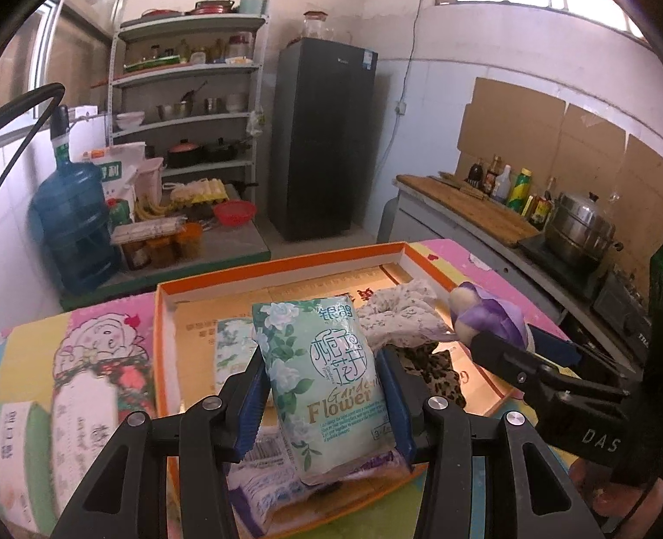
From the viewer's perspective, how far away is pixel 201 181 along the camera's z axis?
4.048ft

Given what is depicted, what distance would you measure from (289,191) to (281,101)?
0.69 m

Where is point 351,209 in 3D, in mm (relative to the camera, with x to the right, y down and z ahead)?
(160, -485, 2110)

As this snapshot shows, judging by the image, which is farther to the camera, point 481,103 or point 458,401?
point 481,103

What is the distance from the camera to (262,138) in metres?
1.86

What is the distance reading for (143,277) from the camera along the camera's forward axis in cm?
69.9

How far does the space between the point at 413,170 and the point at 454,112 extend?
0.52 m

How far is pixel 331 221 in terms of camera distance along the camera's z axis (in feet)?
6.83

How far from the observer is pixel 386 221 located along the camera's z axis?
1.51m

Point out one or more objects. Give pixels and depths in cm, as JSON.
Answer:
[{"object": "white patterned cloth", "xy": [402, 307], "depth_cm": 20.5}, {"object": "orange tray", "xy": [289, 264], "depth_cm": 28.2}, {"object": "purple-printed packet", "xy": [263, 472], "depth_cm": 11.2}, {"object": "leopard-print cloth", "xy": [437, 372], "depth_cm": 18.4}, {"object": "green tissue pack", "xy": [326, 385], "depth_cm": 9.0}]

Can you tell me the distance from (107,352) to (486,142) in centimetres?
161.2

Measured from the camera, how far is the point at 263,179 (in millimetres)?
2047

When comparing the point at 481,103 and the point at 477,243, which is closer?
the point at 477,243

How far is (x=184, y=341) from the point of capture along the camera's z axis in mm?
209

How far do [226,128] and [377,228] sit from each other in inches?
57.58

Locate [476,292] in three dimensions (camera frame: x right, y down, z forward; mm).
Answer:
(81, 12, 133)

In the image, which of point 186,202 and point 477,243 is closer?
point 477,243

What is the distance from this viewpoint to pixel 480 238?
80.3 centimetres
